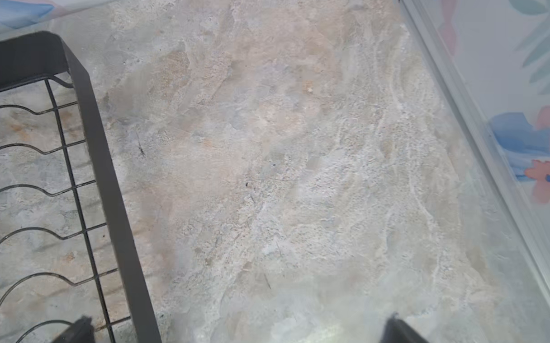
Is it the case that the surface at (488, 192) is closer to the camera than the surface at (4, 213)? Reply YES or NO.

NO

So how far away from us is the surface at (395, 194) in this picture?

30.9 centimetres

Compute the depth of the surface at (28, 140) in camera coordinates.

25.4 centimetres

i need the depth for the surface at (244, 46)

31.5 centimetres

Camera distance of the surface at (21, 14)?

28.3 centimetres

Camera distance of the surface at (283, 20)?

32.9 centimetres

